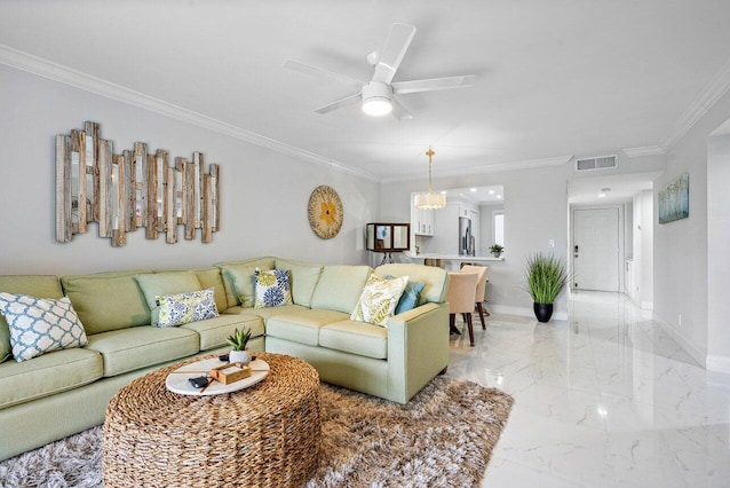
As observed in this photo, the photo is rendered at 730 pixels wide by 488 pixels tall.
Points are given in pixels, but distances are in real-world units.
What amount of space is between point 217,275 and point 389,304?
179 cm

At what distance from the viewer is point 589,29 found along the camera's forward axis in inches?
83.4

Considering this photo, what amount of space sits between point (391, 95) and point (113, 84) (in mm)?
2333

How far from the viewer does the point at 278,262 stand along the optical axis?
4117 mm

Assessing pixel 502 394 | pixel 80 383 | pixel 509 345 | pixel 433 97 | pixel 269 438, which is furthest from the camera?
pixel 509 345

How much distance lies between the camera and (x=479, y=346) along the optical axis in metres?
3.90

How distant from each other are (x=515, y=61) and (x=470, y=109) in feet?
2.92

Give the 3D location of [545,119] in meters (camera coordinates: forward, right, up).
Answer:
(3.64, 1.87, 1.28)

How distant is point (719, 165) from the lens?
313 centimetres

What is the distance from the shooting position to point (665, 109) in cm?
336

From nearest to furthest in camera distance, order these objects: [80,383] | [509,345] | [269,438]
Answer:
[269,438] < [80,383] < [509,345]

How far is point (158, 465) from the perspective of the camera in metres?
1.39

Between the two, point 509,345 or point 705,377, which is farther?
point 509,345

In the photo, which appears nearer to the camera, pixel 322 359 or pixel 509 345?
pixel 322 359

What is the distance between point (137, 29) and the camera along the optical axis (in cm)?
217

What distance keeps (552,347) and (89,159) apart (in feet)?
15.6

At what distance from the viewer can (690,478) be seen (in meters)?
1.72

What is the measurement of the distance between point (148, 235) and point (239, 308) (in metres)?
1.07

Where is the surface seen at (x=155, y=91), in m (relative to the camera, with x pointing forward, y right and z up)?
(3.05, -1.82, 1.32)

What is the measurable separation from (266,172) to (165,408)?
3.39m

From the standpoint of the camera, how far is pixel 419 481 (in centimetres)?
166

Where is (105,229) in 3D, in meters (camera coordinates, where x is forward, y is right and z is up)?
(2.95, -2.17, 0.12)

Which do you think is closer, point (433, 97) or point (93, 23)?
point (93, 23)
